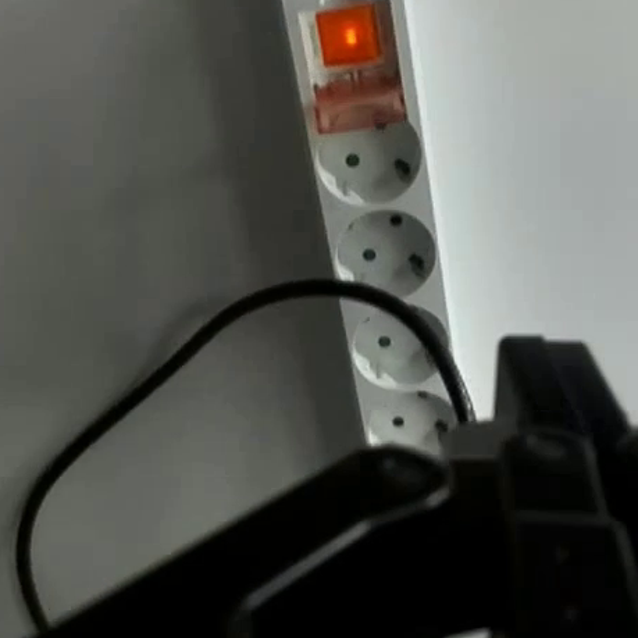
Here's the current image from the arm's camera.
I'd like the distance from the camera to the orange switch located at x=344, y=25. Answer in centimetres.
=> Depth: 37.4 centimetres.
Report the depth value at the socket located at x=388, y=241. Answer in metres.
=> 0.411 metres from the camera.
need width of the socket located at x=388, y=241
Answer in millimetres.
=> I'd estimate 40 millimetres.
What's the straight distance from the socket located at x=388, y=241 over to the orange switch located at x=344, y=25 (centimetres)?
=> Just about 8.7 centimetres.
